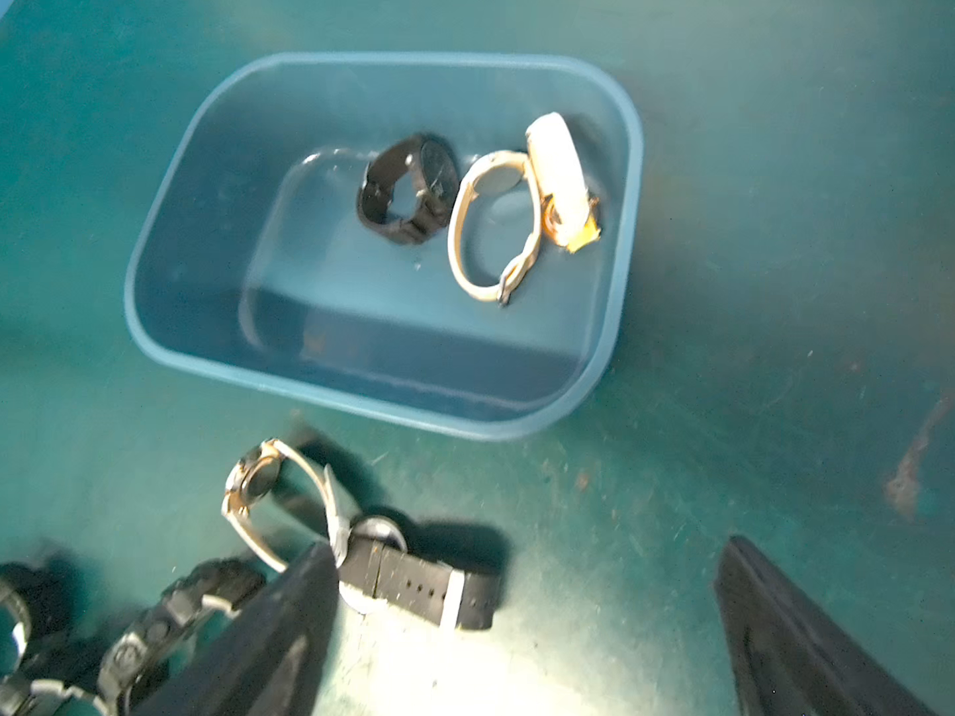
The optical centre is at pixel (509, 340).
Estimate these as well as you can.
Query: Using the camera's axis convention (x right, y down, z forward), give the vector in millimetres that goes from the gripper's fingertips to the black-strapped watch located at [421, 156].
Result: (-51, -137, 147)
